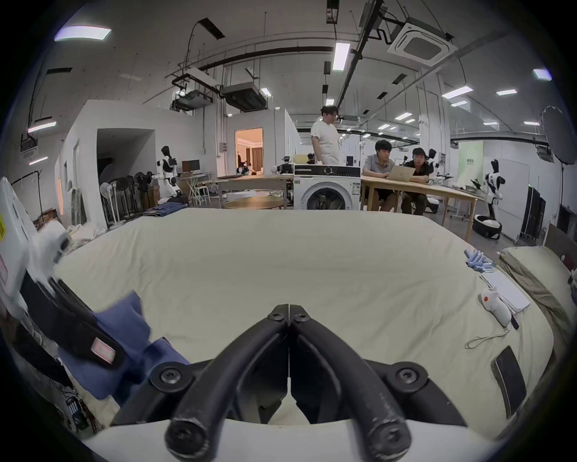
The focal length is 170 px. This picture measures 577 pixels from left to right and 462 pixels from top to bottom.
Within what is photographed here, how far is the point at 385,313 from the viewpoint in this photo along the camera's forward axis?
0.27 meters

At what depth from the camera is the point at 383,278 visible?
36.9 cm

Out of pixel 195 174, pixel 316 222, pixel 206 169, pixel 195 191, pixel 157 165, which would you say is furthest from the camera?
pixel 206 169

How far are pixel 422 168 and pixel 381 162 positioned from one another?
1.934 ft

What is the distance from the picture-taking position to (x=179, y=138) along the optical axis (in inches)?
169.79

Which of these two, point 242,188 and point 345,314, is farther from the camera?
point 242,188

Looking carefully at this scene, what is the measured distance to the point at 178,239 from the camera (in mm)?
595

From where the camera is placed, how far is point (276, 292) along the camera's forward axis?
1.123 feet

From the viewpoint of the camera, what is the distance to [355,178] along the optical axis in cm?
133.6

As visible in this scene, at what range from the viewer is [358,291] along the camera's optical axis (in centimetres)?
33.7

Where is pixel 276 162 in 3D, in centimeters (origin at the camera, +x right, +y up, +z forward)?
(-42.8, 256.9, 604.5)

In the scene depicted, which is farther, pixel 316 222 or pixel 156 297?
pixel 316 222

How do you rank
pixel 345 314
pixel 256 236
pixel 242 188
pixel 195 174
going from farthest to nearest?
pixel 195 174
pixel 242 188
pixel 256 236
pixel 345 314

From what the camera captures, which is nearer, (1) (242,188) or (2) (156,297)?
(2) (156,297)

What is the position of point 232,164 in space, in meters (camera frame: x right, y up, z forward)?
(-2.199, 2.619, 6.130)

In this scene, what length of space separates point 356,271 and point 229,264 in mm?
338

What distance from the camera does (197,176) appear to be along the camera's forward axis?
14.239 feet

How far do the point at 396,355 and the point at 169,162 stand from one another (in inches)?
168.60

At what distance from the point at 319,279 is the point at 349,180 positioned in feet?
3.92

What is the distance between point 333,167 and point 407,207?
1.40m

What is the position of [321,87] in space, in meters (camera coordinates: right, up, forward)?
(1.665, 7.166, 6.473)

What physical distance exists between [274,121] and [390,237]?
6.40 meters

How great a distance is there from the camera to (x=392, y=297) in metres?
0.30
